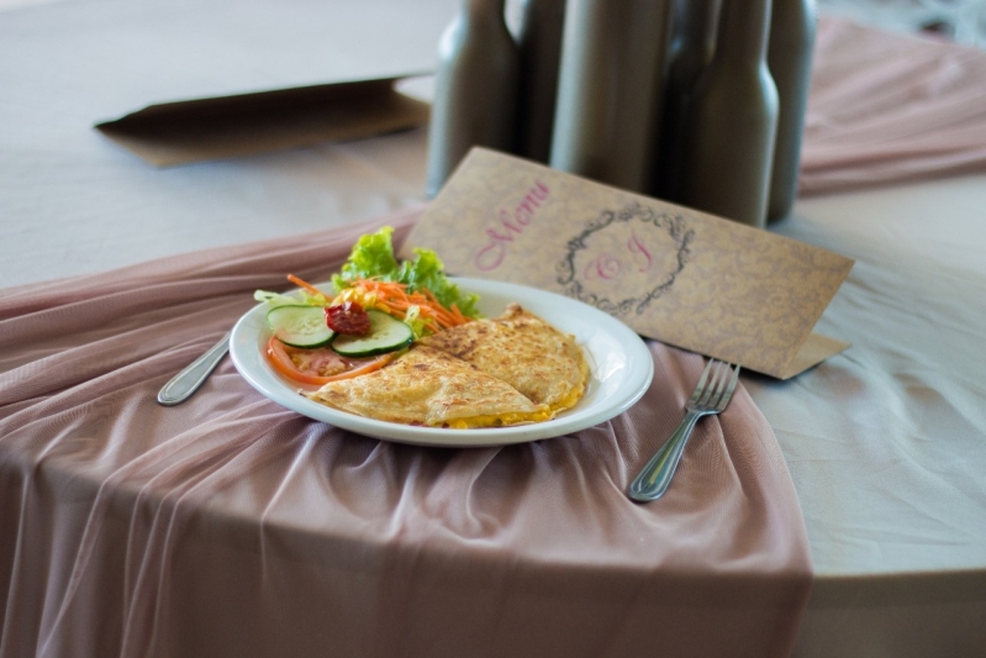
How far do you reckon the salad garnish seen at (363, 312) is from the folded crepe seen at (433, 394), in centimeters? 9.5 cm
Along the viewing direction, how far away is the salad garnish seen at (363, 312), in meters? 0.843 m
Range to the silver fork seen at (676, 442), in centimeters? 76.9 cm
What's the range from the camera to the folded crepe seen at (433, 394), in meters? 0.772 m
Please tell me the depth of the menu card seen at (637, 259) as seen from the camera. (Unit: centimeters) 94.7 cm
